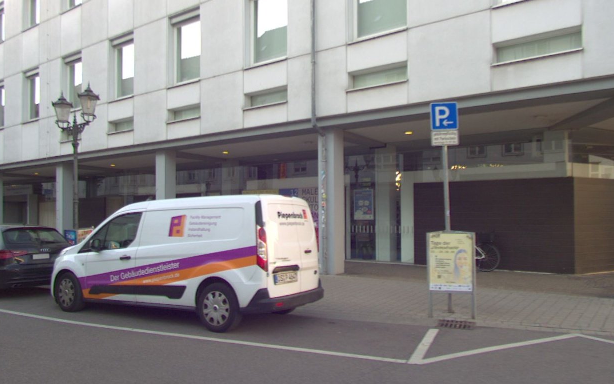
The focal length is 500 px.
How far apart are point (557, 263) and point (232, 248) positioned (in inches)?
337

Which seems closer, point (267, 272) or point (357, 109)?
point (267, 272)

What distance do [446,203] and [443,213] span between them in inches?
11.1

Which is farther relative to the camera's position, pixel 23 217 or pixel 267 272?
pixel 23 217

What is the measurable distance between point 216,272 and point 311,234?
62.7 inches

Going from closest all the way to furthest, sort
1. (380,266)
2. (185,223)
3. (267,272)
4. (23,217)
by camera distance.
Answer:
(267,272) < (185,223) < (380,266) < (23,217)

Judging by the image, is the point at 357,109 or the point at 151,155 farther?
the point at 151,155

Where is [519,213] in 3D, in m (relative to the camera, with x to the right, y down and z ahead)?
(5.06, 0.51, 12.16)

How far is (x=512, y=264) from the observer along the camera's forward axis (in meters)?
12.2

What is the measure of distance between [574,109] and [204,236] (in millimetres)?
7856

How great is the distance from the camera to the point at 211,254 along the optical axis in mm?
6500

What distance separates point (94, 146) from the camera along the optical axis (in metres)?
17.3

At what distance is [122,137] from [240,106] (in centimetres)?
530

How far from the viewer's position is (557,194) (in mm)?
11722

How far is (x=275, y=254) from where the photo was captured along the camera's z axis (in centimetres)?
638

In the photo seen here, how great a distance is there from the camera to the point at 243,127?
1322 centimetres

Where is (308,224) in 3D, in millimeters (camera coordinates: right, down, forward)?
(27, 464, 7383)

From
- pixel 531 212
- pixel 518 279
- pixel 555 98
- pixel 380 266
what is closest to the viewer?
pixel 555 98

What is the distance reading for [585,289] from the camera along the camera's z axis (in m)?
9.65

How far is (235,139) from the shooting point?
13714 mm

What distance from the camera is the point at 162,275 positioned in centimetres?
686

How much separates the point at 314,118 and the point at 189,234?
580 centimetres

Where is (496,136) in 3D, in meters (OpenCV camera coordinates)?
(4.88, -1.38, 13.15)
